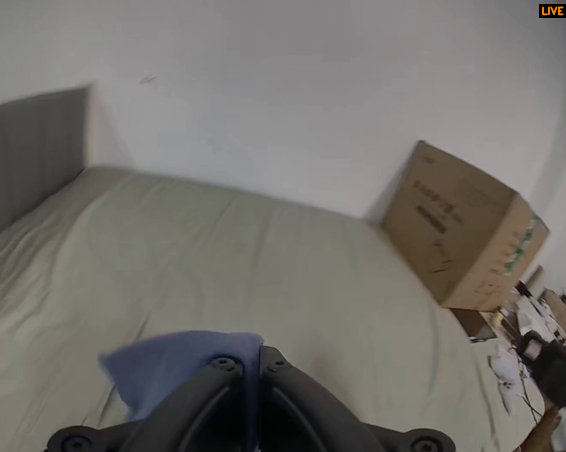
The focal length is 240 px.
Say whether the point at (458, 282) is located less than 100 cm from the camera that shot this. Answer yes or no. yes
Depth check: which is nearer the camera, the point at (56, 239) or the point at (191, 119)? the point at (56, 239)
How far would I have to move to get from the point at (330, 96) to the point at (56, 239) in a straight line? 109.0 cm
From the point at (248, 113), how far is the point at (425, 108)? 84.9 cm
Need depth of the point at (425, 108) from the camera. 99.3 cm
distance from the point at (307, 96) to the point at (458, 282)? 92.0 cm
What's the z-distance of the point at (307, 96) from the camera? 92.8 cm
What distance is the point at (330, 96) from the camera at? 93.8 cm
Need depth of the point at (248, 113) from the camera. 93.3 cm
